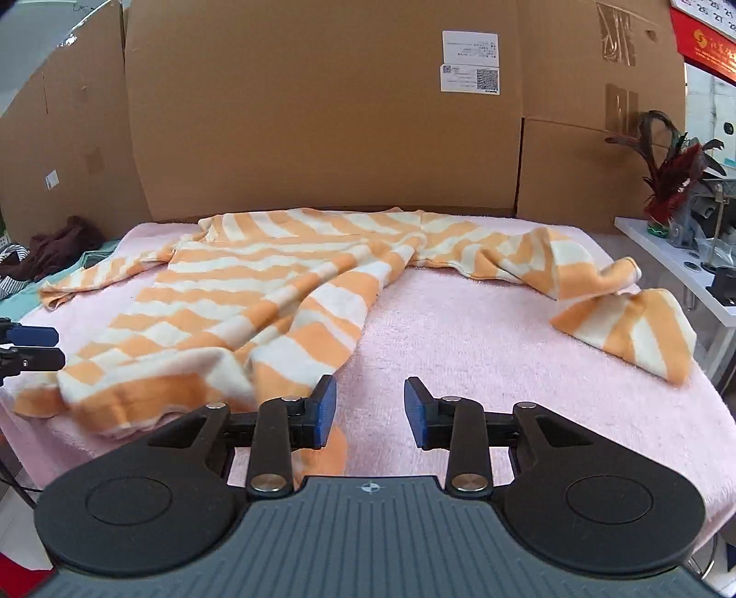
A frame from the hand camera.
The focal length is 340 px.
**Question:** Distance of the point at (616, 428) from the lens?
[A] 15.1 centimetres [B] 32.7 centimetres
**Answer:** A

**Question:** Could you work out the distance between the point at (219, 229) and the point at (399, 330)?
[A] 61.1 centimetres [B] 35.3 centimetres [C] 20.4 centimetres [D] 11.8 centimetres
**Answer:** B

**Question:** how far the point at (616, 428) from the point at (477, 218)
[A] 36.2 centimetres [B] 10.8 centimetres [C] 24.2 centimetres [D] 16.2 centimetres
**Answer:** A

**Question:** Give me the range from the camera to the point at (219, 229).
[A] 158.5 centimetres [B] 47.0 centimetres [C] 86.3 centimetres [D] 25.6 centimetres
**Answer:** B

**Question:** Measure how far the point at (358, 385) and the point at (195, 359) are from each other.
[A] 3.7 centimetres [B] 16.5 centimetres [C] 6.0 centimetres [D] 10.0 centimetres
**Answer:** D

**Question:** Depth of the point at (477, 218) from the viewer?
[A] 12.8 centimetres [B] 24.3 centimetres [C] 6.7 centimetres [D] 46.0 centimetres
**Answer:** D

